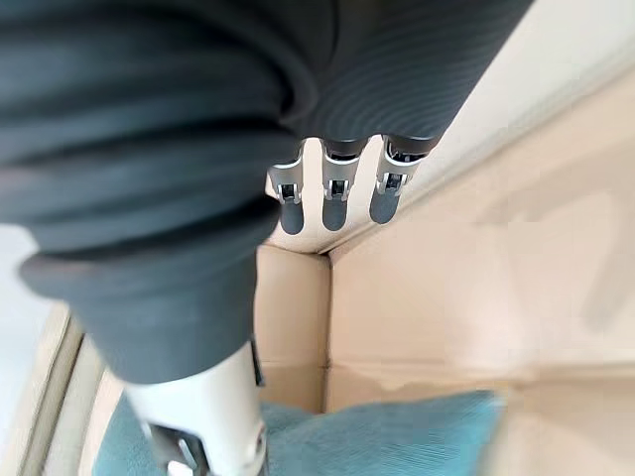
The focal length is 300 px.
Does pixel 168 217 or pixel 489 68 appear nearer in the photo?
pixel 168 217

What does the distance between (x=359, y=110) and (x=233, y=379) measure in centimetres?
7.1

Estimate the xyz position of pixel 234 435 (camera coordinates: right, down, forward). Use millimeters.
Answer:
(-18, 44, 71)

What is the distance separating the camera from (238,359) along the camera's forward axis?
0.224 feet

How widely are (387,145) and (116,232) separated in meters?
0.108

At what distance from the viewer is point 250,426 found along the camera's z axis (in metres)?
0.074

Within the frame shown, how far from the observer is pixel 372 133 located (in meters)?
0.085

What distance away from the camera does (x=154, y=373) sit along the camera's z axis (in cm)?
6.1

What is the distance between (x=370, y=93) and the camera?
70 millimetres

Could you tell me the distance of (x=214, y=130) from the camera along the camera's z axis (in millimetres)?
47

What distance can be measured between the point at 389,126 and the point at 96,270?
0.076 m

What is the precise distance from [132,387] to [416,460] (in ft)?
0.816

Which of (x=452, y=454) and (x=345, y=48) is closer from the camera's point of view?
(x=345, y=48)

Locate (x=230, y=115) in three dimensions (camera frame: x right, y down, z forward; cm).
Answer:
(-1.3, -2.2, 4.8)

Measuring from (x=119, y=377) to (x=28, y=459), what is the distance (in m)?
0.602

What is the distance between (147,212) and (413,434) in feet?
0.910

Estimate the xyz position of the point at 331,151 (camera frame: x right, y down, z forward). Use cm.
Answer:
(0.9, -4.4, 13.3)

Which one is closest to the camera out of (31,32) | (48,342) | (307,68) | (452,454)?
(31,32)

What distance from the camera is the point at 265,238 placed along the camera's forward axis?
0.208 feet

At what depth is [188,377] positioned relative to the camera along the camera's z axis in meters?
0.062

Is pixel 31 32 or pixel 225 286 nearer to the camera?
pixel 31 32

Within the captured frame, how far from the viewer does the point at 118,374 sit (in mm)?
63

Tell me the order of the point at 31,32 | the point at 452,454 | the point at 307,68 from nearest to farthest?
the point at 31,32 → the point at 307,68 → the point at 452,454
